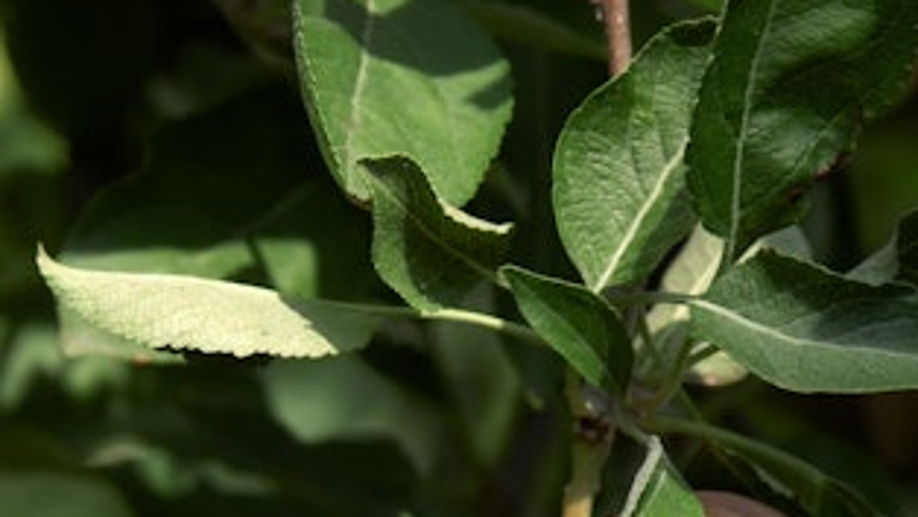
Prompt: What's the camera depth reading for the sunlit leaf @ column 206, row 313? No need to be exact.
Response: 59 cm

